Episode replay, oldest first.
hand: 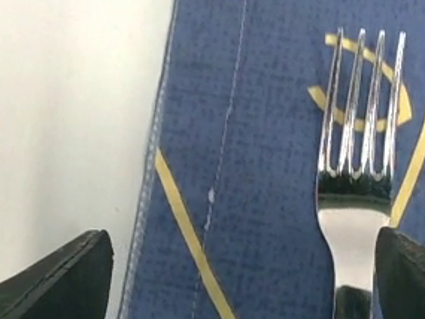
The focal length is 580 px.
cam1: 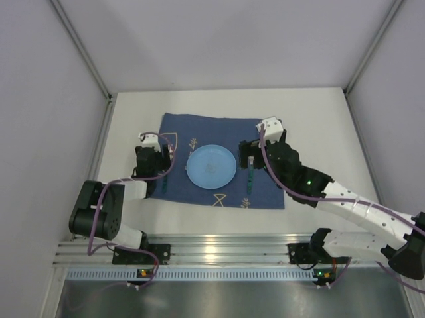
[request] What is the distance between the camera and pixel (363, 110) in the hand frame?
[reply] It's roughly 18.5 cm from the lens.
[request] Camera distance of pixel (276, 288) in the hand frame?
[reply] It's 17.3 cm away.
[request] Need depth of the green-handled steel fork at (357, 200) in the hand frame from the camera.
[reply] 17.7 cm, roughly.
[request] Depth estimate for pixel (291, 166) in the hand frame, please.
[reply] Somewhere near 18.2 cm.
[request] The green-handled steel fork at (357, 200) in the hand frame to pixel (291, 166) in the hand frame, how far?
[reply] About 2.3 cm apart.
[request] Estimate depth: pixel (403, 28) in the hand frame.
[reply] The depth is 19.1 cm.
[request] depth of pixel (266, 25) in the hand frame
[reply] Roughly 19.4 cm from the viewpoint.
